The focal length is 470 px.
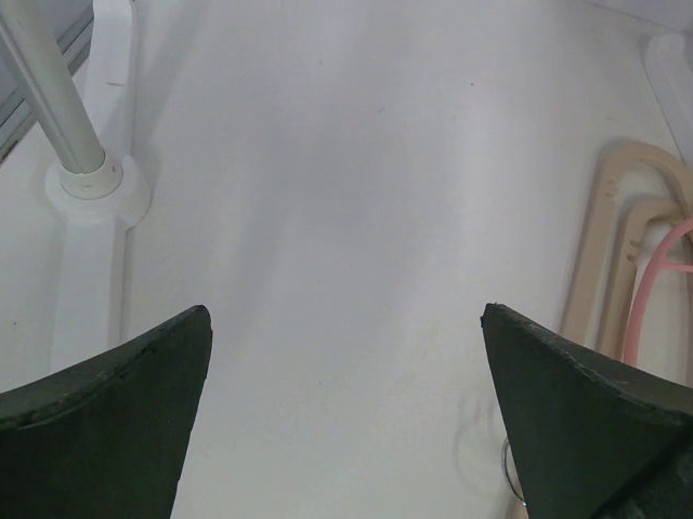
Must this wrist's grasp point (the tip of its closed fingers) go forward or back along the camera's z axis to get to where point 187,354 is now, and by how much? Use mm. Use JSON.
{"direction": "back", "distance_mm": 22}

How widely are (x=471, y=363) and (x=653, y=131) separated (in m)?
0.309

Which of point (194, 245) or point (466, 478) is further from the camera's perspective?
point (194, 245)

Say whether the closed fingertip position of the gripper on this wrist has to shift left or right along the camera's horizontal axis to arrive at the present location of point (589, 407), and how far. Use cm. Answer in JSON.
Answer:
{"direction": "right", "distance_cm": 4.4}

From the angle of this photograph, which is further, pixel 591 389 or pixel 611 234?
pixel 611 234

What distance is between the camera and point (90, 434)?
0.266 feet

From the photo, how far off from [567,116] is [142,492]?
17.73 inches

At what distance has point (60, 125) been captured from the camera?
251 millimetres

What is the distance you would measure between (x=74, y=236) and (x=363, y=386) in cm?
20.9

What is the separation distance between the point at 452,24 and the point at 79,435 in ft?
1.625

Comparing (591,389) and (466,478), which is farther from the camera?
(466,478)

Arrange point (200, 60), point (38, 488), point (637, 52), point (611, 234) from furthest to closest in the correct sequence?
point (637, 52)
point (200, 60)
point (611, 234)
point (38, 488)

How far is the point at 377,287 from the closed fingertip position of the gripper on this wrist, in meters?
0.176

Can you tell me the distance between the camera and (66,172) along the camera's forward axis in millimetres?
294

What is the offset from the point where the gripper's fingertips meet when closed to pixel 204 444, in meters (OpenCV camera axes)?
(-0.081, 0.088, 0.116)

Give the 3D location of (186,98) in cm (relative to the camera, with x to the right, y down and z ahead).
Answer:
(-13.0, -13.1, 38.0)

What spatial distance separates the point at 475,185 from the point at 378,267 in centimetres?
11.4

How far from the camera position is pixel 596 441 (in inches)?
3.20

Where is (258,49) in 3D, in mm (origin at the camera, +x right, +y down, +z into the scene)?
(-79, -188, 416)

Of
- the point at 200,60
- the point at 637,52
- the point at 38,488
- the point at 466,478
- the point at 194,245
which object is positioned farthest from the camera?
the point at 637,52

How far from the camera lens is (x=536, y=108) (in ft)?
1.396

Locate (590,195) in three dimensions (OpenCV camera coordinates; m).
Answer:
(0.205, -0.054, 0.387)

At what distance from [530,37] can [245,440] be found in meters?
0.464

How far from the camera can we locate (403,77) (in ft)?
1.387

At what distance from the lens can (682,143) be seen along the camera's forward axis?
1.385 feet

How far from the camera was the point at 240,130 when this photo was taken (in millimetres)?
372

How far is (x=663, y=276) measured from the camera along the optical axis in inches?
14.07
